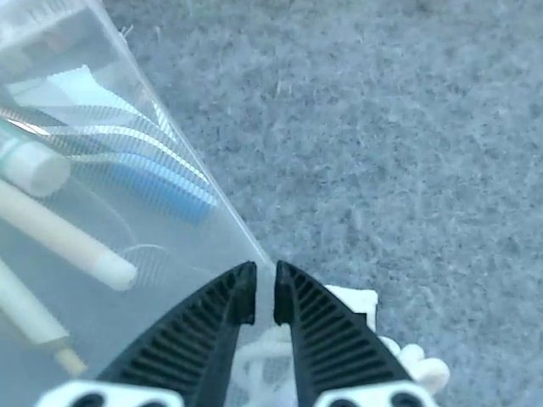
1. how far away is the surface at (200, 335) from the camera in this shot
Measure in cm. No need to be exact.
9
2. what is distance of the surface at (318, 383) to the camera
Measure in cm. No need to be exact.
8
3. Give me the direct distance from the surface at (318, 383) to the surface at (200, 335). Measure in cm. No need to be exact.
3
